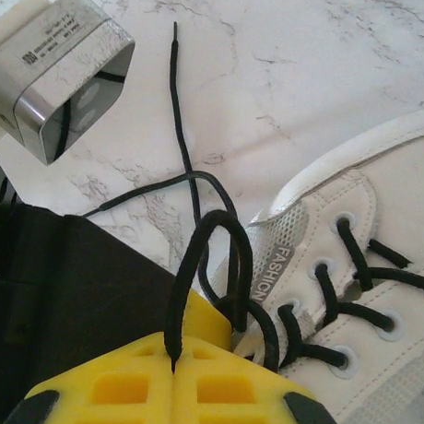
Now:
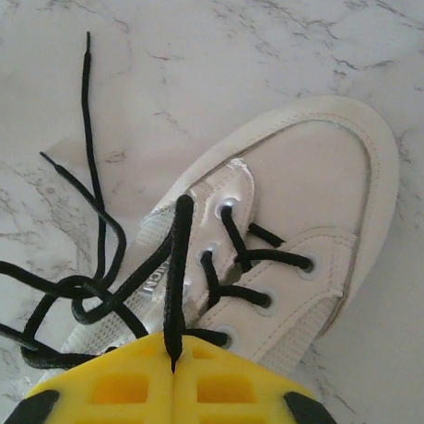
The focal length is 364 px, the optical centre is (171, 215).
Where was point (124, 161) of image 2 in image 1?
[223, 164]
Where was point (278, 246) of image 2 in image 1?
[405, 267]
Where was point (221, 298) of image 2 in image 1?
[339, 315]
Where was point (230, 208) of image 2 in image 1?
[348, 221]
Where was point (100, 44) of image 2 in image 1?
[205, 46]
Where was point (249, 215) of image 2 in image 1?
[370, 230]
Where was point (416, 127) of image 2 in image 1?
out of view
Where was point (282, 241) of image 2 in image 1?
[409, 262]
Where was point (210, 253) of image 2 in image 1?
[325, 267]
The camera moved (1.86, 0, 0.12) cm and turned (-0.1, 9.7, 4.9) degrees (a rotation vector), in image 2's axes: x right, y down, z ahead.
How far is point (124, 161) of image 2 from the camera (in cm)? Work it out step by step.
Same point in image 1: (223, 164)
Lens distortion: small
Corrected for the turn = (223, 164) rotated by (0.1, -9.7, -4.9) degrees = (157, 162)
Disparity in x = 157 - 124 = 33 px
Pixels from centre = 157 - 171 = -14 px
Depth = (focal length × move right - pixels from centre × move ahead) / disparity = (364 × 1.86 - (-14) × 0.12) / 33 = (677.04 - (-1.68)) / 33 = 678.72 / 33 = 20.6 cm
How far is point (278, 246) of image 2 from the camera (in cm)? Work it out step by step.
Same point in image 1: (405, 267)
Lens distortion: small
Corrected for the turn = (405, 267) rotated by (0.1, -9.7, -4.9) degrees = (329, 246)
Disparity in x = 329 - 278 = 51 px
Pixels from centre = 329 - 171 = 158 px
Depth = (focal length × move right - pixels from centre × move ahead) / disparity = (364 × 1.86 - 158 × 0.12) / 51 = (677.04 - 18.96) / 51 = 658.08 / 51 = 12.9 cm
